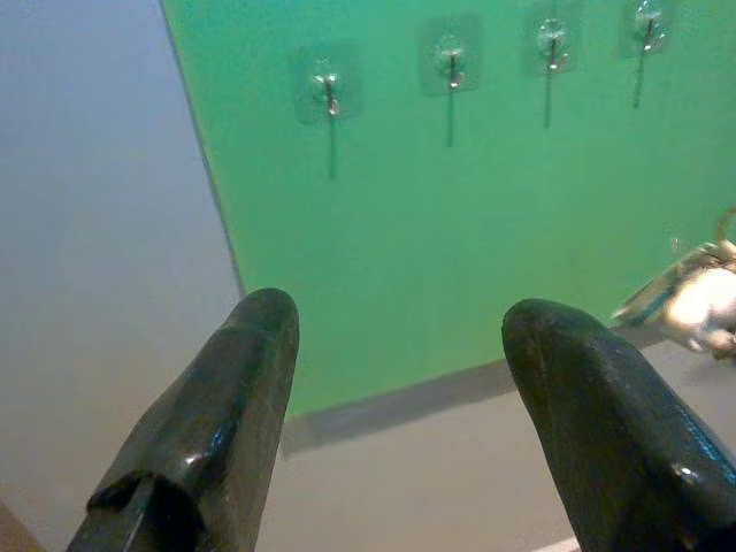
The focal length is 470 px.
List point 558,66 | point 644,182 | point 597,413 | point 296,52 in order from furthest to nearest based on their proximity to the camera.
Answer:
point 644,182, point 558,66, point 296,52, point 597,413

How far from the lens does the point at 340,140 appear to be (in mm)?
353

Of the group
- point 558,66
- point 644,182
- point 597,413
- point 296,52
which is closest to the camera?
point 597,413

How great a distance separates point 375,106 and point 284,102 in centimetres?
6.6

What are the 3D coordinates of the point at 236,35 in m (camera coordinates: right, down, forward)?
(-0.087, -0.154, 0.302)

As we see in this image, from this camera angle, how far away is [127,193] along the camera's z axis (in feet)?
1.113

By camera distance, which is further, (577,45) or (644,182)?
(644,182)

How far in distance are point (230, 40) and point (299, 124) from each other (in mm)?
69

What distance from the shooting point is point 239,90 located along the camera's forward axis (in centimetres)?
31.8

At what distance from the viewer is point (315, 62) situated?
0.322 metres

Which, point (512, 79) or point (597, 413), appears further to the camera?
point (512, 79)

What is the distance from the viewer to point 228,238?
0.376m

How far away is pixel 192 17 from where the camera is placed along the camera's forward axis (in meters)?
0.291

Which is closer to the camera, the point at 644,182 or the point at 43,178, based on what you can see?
the point at 43,178

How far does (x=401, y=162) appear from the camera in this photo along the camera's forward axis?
1.225ft

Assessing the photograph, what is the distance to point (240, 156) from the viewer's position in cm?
34.1

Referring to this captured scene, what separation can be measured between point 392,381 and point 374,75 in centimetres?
29.2

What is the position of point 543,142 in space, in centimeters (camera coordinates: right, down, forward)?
(14.6, -11.3, 39.8)

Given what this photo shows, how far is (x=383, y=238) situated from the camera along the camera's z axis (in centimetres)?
40.2

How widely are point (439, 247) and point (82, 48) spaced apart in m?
0.296

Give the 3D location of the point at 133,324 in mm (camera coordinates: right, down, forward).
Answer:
(-198, 42, 392)

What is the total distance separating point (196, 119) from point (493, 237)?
0.268 m

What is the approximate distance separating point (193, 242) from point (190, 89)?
116 millimetres
